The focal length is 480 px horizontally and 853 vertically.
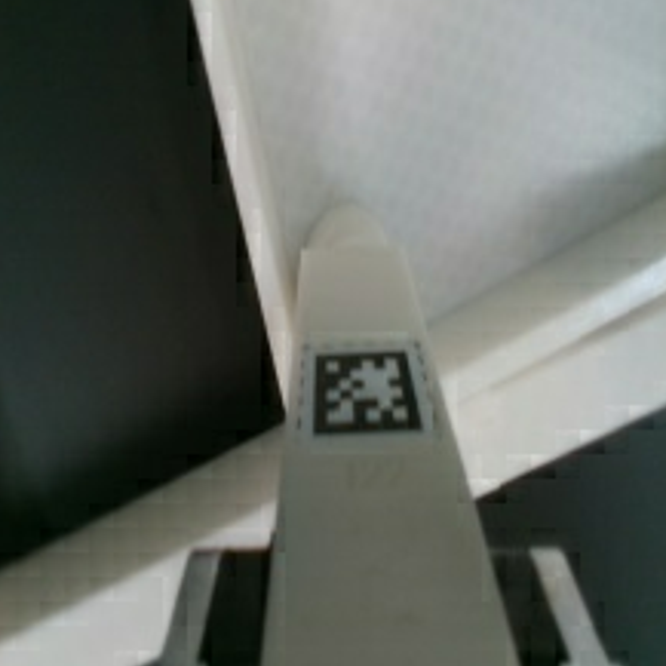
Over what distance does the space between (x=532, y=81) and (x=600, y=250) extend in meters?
0.043

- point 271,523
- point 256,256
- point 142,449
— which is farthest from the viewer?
point 142,449

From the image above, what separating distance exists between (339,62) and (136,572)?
12.1 cm

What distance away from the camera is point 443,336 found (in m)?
0.175

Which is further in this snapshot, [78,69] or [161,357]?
[161,357]

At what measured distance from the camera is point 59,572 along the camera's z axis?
18.4cm

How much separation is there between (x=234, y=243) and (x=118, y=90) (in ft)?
0.153

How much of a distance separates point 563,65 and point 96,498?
0.196m

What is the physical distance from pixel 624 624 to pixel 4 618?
257mm

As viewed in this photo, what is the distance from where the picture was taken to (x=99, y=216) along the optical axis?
17.0 centimetres

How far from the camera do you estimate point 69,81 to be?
16.0 centimetres

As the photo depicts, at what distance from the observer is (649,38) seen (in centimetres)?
16.5

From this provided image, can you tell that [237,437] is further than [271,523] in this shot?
Yes

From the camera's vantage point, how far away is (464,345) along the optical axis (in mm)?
168

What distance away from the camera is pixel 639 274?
0.529 feet

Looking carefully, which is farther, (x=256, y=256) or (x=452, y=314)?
(x=452, y=314)

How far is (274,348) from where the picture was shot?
0.502 feet

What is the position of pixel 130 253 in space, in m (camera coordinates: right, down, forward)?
(-0.072, -0.016, 0.174)

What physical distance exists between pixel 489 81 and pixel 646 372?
7.7cm

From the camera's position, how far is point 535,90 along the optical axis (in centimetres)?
16.7

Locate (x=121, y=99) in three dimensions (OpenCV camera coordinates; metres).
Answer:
(-0.070, -0.044, 0.162)

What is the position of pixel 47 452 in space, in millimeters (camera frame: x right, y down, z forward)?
(-110, 26, 189)

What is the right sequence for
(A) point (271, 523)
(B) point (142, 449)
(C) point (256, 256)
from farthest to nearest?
1. (B) point (142, 449)
2. (A) point (271, 523)
3. (C) point (256, 256)
